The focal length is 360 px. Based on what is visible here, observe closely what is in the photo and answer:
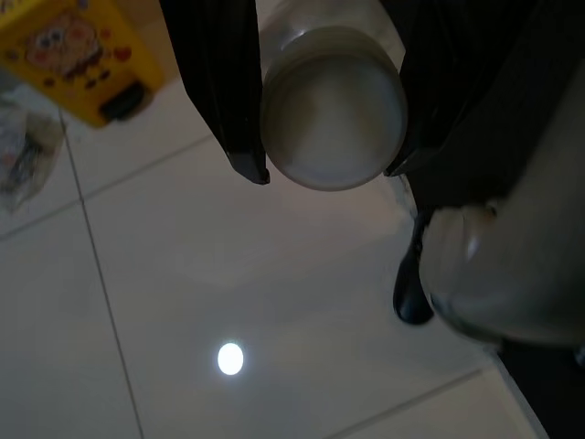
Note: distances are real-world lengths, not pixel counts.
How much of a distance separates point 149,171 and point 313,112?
2.154ft

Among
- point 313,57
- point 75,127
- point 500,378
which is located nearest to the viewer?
point 313,57

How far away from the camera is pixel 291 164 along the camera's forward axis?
0.094m

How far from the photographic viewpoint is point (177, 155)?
2.206 feet

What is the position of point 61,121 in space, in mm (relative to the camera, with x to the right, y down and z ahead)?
(-475, -215, 736)

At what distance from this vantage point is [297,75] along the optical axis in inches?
3.18

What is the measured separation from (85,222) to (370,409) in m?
0.606

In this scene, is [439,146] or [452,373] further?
[452,373]

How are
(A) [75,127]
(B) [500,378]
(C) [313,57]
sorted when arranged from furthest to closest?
(A) [75,127], (B) [500,378], (C) [313,57]

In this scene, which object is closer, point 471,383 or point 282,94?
point 282,94

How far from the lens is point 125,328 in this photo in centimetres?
64.4

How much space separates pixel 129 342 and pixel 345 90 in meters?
0.677

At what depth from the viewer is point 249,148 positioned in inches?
3.34

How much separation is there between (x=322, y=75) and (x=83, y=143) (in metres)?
0.776

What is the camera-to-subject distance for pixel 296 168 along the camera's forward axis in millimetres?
95

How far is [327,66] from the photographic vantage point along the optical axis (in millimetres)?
79

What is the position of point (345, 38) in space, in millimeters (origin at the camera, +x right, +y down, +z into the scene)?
(12, -40, 78)

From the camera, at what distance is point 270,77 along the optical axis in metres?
0.083

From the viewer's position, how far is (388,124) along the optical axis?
0.086m

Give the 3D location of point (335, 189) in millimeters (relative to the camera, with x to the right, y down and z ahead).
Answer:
(12, -10, 98)

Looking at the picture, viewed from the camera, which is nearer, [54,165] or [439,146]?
[439,146]

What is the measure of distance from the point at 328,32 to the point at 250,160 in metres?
0.034
